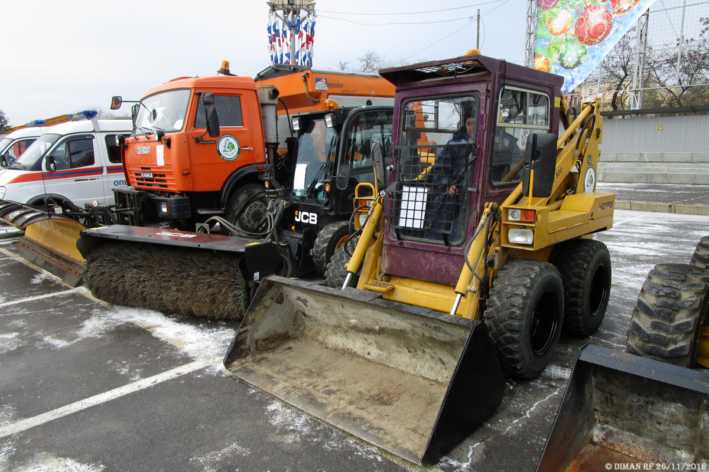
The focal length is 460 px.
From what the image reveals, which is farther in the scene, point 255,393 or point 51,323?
point 51,323

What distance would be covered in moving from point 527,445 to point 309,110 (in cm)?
642

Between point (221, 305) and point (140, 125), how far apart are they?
4.63 metres

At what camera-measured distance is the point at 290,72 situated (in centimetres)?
818

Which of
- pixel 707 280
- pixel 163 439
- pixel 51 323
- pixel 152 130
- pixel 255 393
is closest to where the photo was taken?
pixel 707 280

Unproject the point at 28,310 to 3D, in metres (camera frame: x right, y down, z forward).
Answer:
(-3.93, 0.90, 5.57)

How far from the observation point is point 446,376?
314cm

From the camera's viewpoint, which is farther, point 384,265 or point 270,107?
point 270,107

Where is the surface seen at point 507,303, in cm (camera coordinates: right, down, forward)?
(106, 47, 322)

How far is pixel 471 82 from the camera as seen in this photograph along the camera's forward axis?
3.46m

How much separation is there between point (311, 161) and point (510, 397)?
147 inches

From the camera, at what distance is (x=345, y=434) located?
2984 millimetres

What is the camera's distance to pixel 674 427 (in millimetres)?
2096

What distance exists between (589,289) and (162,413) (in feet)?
12.1

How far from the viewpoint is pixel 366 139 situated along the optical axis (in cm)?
586

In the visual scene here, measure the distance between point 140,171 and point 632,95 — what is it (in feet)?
64.9

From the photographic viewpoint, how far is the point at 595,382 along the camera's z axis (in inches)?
90.6

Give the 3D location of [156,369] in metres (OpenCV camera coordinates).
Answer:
(-1.71, 1.15, 3.98)

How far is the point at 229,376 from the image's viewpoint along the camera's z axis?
149 inches

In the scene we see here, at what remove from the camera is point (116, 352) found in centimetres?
434

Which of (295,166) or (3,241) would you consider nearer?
(295,166)

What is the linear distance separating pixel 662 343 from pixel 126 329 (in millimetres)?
4749

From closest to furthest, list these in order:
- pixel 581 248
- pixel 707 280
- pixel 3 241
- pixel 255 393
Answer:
pixel 707 280, pixel 255 393, pixel 581 248, pixel 3 241
